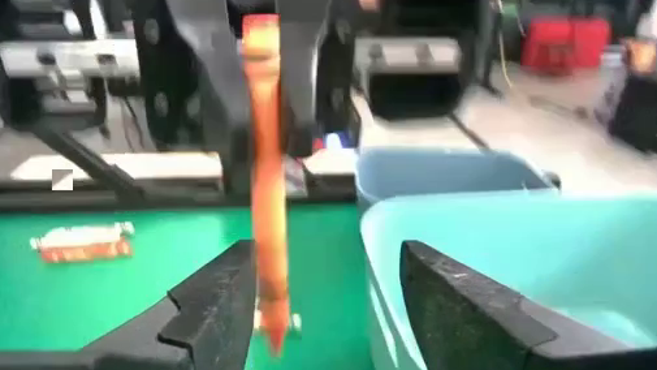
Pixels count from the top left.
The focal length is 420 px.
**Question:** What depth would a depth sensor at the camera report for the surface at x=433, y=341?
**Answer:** around 9.0 cm

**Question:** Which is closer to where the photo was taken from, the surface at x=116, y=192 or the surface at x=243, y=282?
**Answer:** the surface at x=243, y=282

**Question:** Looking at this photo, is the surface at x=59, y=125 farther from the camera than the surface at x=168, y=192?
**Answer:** nope

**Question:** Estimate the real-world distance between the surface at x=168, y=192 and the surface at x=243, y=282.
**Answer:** around 50.2 cm

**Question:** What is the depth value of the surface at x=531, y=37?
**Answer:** around 453.2 cm

